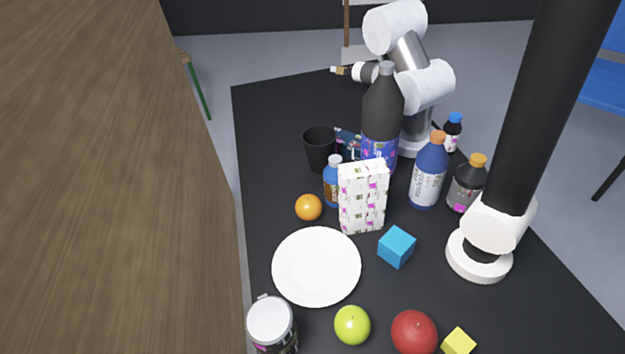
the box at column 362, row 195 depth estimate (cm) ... 62.4
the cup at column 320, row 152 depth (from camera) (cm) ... 78.5
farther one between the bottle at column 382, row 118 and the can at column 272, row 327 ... bottle
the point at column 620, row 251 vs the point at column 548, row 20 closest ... point at column 548, row 20
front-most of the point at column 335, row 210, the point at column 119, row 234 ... point at column 119, row 234
